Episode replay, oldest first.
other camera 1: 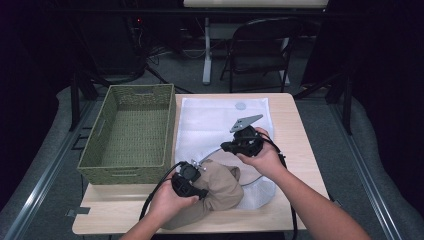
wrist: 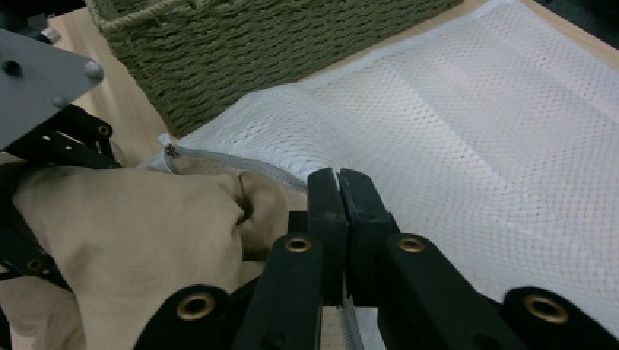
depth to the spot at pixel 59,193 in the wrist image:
14.4 cm
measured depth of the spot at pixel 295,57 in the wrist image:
30.1 cm
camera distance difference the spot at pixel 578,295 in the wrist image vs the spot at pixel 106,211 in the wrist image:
8.1 cm
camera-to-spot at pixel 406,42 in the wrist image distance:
34.8 cm
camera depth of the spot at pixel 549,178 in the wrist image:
26.1 cm
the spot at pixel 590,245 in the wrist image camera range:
23.2 cm
